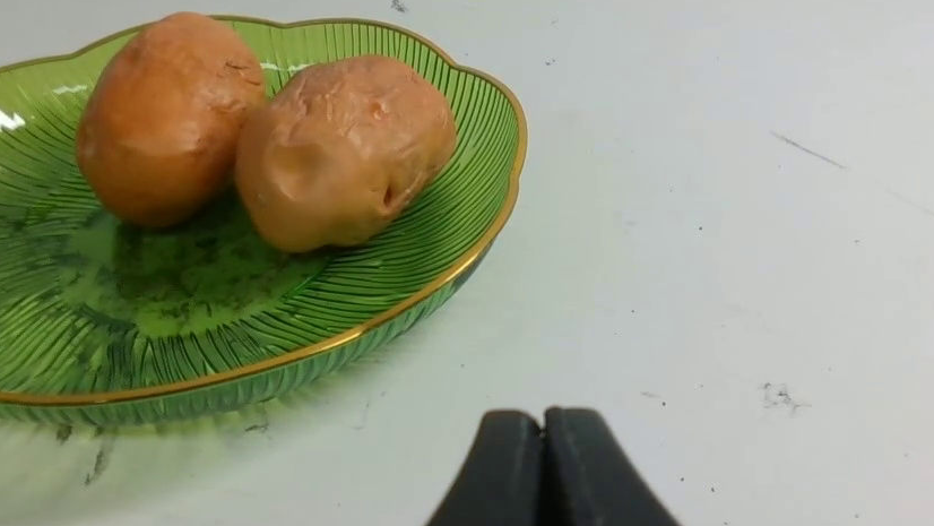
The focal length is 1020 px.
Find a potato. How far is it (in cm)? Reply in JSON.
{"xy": [347, 143], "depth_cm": 35.9}
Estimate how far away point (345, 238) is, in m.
0.374
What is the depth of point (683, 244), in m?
0.398
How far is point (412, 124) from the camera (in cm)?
38.0
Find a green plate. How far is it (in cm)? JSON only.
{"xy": [36, 312], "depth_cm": 36.9}
